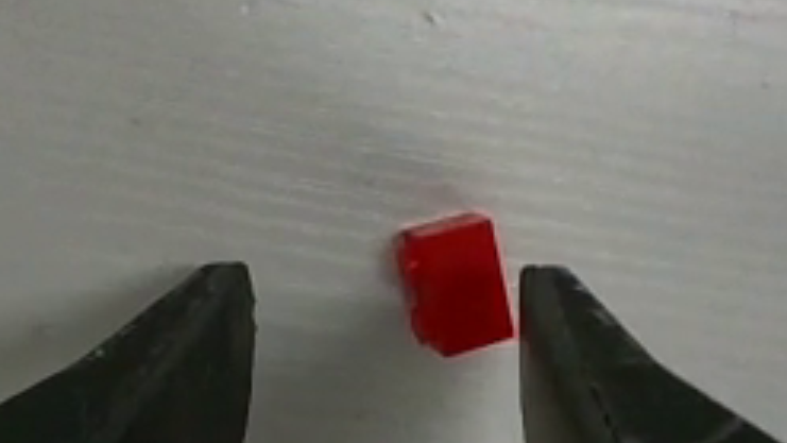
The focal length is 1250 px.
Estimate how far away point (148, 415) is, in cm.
9.7
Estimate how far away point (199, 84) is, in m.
0.15
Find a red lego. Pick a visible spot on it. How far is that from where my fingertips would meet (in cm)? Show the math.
Where the fingertips would meet: at (401, 287), depth ≈ 14.9 cm
Red lego: at (460, 310), depth ≈ 15.7 cm
Ahead = object depth - fingertip depth = 15.7 - 14.9 = 0.8 cm
Right of the fingertips ≈ 0.7 cm
Down from the fingertips ≈ 0.4 cm
Total distance = √(ahead² + right² + down²) = √(0.8² + 0.7² + 0.4²) = 1.1 cm
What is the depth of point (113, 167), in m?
0.15
